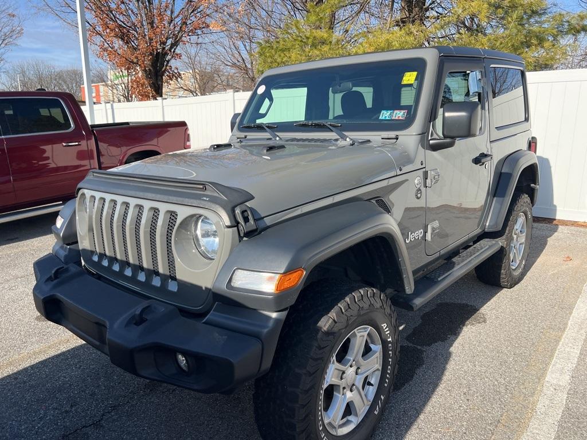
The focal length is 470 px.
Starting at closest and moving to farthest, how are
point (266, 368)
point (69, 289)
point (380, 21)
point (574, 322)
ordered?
1. point (266, 368)
2. point (69, 289)
3. point (574, 322)
4. point (380, 21)

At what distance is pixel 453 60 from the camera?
11.1ft

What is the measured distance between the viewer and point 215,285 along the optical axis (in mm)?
2025

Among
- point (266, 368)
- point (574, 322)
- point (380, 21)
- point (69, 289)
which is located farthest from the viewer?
point (380, 21)

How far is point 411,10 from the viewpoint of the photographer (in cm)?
1006

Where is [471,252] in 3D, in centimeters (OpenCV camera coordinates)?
(142, 26, 378)

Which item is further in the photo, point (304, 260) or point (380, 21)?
point (380, 21)

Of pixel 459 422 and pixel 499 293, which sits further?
pixel 499 293

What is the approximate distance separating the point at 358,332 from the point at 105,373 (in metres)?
1.82

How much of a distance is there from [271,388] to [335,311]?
44 cm

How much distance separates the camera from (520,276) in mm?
4742

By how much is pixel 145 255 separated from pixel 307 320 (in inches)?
33.6

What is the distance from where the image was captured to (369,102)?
3.28 meters

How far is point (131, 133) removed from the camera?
7.55m

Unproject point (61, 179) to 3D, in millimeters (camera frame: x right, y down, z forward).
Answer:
(-3320, -587, 6773)

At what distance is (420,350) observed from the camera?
3.39 metres

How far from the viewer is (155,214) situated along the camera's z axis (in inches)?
90.3

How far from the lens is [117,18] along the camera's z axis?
18891mm

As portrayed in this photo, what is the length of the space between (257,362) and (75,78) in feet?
154

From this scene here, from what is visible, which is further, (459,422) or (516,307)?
(516,307)

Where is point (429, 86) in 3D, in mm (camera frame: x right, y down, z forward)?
(898, -879, 3121)

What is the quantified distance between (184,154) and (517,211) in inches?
118

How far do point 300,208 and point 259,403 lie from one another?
0.90 meters
